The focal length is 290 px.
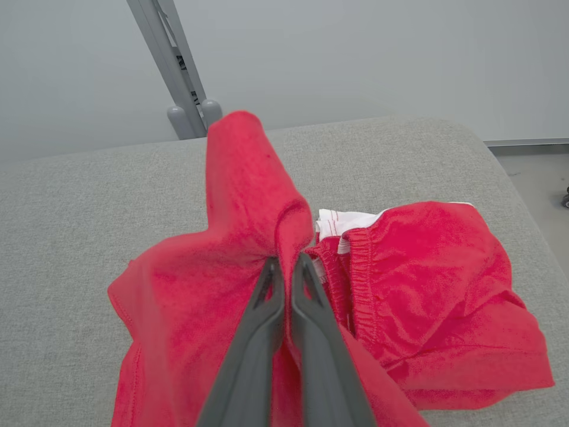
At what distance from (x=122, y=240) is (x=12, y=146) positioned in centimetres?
64.5

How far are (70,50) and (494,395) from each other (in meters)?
0.737

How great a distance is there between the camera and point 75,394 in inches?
8.00

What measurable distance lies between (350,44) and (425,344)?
52.0 centimetres

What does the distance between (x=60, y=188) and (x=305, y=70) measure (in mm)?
451

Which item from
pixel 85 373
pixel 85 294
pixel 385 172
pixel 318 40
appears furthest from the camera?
pixel 318 40

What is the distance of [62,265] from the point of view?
10.54 inches

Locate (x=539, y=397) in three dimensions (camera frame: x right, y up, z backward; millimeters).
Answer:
(171, -122, -179)

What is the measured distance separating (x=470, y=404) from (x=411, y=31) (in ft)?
1.839

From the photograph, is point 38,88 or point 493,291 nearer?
point 493,291

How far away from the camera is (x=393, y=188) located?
30.9 centimetres

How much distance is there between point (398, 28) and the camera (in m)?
0.513

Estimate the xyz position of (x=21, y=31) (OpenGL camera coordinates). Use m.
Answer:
(-0.439, 0.304, -0.487)

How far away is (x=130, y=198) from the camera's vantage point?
0.315 meters

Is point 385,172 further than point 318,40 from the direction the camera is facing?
No

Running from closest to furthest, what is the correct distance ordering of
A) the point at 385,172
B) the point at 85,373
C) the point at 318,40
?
the point at 85,373 → the point at 385,172 → the point at 318,40

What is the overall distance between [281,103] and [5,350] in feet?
1.886

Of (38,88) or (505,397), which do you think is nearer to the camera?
(505,397)

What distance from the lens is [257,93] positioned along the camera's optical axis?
0.610 meters

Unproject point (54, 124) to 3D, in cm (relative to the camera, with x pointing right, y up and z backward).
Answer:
(-50.0, 19.2, -63.5)

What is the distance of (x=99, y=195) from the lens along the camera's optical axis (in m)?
0.322

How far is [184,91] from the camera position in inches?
23.53

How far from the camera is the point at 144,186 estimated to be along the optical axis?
32.6 centimetres
